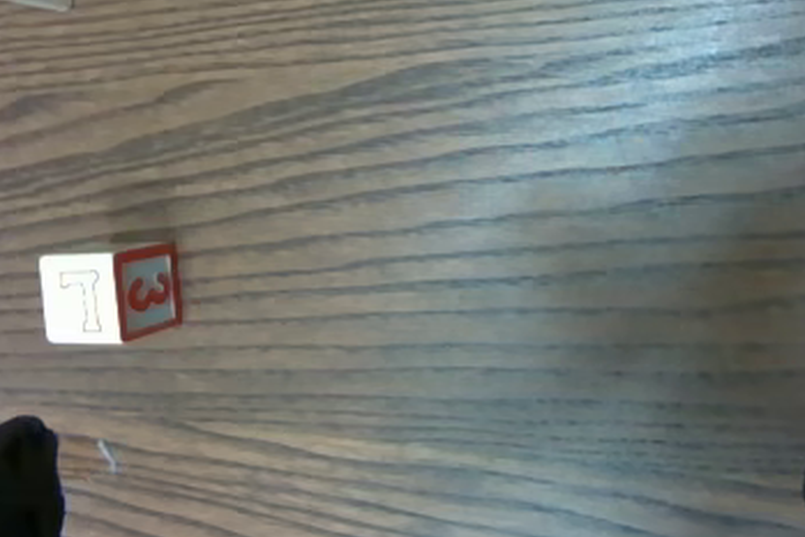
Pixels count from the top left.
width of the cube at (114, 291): 0.029 m
